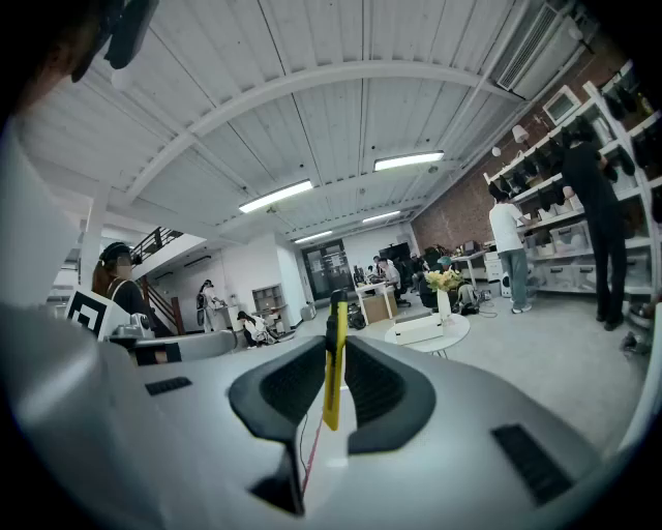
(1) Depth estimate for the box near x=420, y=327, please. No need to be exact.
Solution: 68 cm
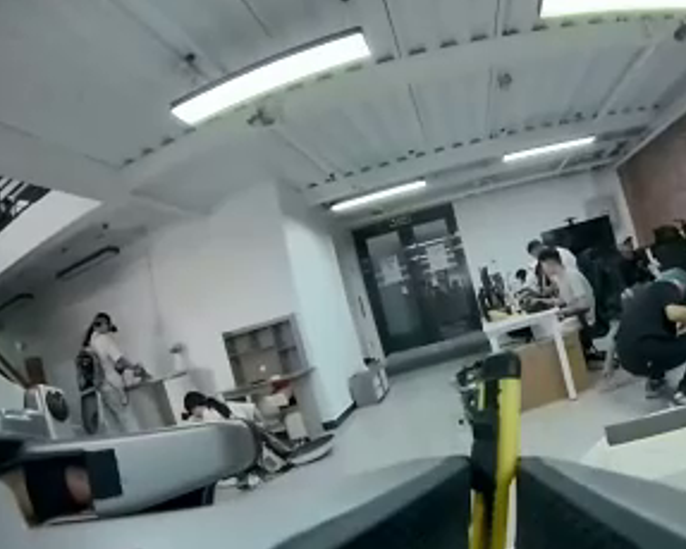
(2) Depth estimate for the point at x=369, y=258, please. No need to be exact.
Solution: 497 cm
